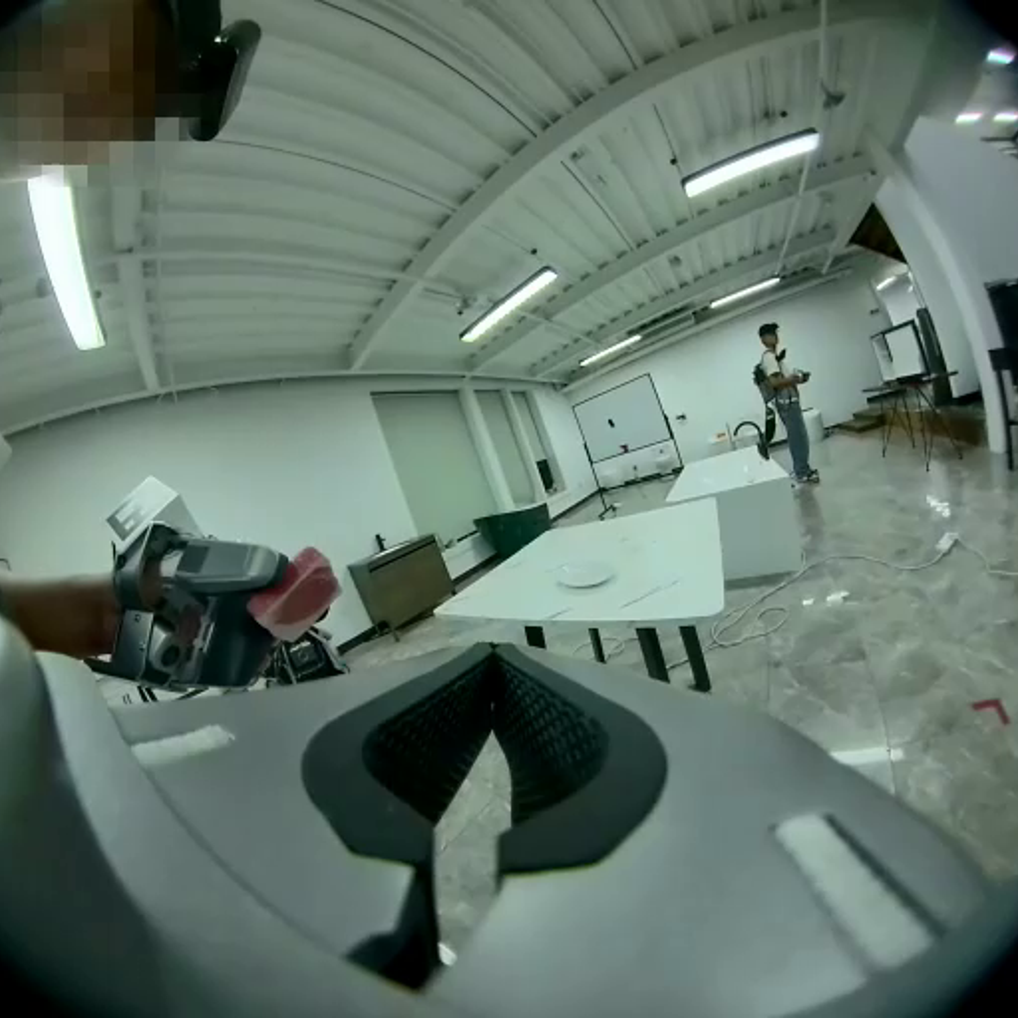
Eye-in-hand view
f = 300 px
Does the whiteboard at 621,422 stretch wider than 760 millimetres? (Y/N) Y.
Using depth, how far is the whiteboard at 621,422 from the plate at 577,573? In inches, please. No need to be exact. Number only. 153
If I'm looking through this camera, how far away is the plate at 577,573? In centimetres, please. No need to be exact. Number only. 74
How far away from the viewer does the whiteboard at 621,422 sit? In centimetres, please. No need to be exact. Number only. 409
